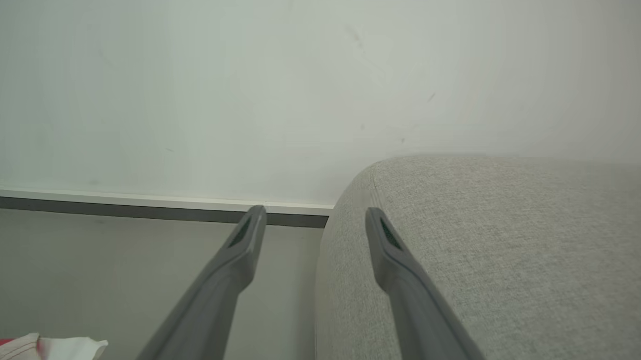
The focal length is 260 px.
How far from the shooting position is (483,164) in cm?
24.5

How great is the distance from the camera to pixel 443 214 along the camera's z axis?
18.4 cm

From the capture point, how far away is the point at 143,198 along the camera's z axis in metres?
0.576

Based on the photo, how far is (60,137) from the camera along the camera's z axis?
50.0cm

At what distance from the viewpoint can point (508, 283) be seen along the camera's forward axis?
133mm

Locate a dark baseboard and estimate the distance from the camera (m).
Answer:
(143, 211), 0.601 m

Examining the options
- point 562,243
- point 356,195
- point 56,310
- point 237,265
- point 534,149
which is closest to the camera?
point 237,265

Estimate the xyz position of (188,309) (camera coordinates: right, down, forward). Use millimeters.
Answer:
(-33, 32, 60)

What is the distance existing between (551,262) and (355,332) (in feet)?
0.414

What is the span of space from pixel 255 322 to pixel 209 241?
22.3cm

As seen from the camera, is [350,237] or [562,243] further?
[350,237]

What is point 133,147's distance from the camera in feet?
1.704

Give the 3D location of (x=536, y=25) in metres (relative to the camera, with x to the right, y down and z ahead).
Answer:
(0.359, -0.259, 0.419)

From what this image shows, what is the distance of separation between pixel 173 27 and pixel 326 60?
25.1 cm

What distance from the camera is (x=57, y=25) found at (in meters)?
0.397

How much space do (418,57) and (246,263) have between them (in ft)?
1.563

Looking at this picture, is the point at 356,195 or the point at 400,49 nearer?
the point at 356,195

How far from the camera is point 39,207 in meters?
0.572
